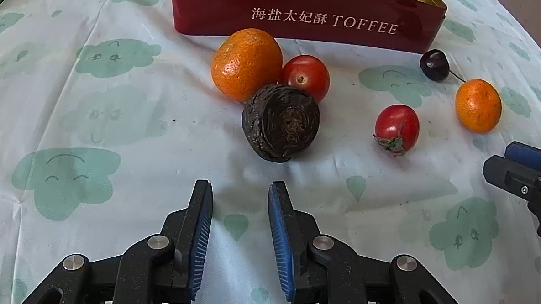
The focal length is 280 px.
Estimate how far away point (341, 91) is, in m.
0.178
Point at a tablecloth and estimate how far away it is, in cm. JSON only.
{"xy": [55, 99], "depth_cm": 16.0}
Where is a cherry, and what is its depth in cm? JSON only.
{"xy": [435, 65], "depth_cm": 18.6}
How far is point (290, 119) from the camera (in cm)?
13.1
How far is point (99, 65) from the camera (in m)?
0.181
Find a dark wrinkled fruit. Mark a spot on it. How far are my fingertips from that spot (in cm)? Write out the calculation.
Where the fingertips would meet: pixel (238, 188), depth ≈ 13.1 cm
Dark wrinkled fruit: pixel (280, 121), depth ≈ 12.9 cm
Ahead = object depth - fingertip depth = 12.9 - 13.1 = -0.2 cm
Right of the fingertips ≈ 1.9 cm
Down from the fingertips ≈ -3.2 cm
Straight-line distance = √(ahead² + right² + down²) = √((-0.2)² + 1.9² + (-3.2)²) = 3.7 cm
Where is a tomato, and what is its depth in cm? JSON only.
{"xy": [303, 78], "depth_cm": 14.8}
